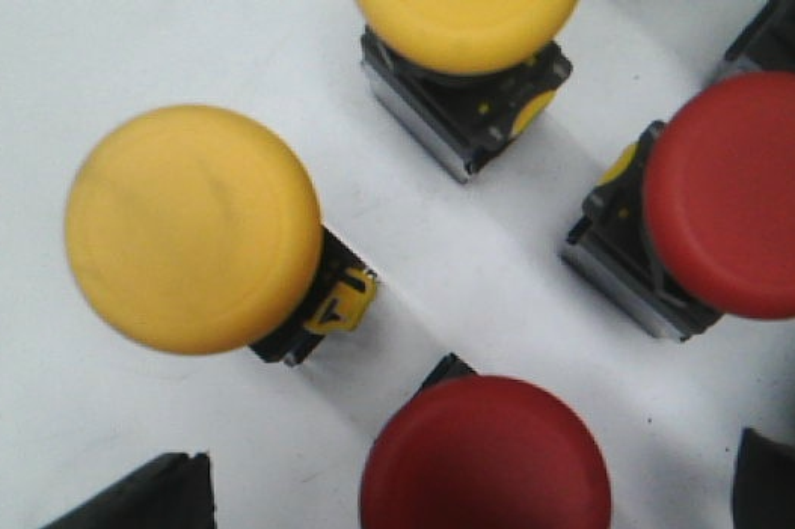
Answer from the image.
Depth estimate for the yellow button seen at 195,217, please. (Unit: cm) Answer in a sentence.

The yellow button seen at 195,217 sits 11.1 centimetres from the camera.

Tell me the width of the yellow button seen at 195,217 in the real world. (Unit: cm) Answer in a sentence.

The yellow button seen at 195,217 is roughly 3.7 centimetres across.

